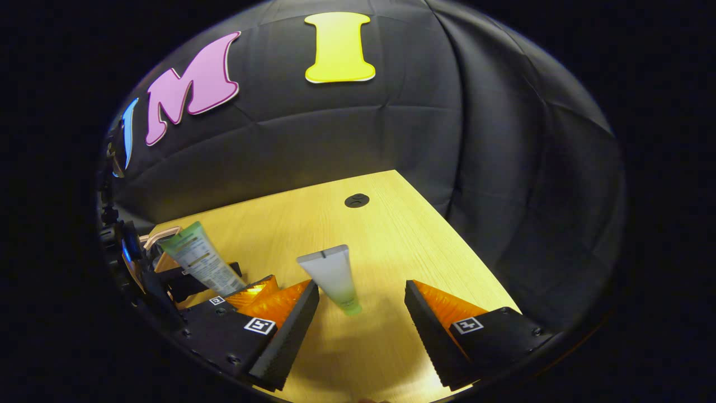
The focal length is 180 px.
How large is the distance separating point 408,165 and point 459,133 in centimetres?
22.7

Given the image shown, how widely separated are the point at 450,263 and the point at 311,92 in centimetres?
46.4

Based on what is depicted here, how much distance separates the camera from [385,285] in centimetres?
20.4

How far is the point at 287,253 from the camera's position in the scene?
277 mm

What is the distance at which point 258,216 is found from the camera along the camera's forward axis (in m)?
0.40

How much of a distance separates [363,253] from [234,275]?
184mm

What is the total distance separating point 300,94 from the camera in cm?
31.9

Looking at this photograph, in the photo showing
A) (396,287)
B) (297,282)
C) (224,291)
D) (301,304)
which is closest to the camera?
(301,304)

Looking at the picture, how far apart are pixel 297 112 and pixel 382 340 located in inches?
19.19

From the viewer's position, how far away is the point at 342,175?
0.50 m

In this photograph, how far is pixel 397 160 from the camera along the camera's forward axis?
50.3 centimetres

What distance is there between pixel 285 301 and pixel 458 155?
2.116 feet

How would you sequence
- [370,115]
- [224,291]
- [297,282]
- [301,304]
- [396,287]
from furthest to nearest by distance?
1. [370,115]
2. [297,282]
3. [396,287]
4. [224,291]
5. [301,304]

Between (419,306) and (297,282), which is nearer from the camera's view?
(419,306)

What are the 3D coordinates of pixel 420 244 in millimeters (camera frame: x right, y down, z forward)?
(94, 66, 256)

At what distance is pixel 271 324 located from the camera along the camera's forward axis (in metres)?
0.06

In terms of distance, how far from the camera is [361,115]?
0.39 m

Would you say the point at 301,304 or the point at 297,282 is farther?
the point at 297,282

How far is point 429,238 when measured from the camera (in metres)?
0.27

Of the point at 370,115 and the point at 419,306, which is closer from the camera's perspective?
the point at 419,306

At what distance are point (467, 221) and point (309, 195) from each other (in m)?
0.55

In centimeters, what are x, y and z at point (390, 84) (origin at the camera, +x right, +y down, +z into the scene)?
(8.0, -34.8, 35.0)

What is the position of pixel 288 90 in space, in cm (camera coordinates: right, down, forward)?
(-16.1, -29.7, 30.4)
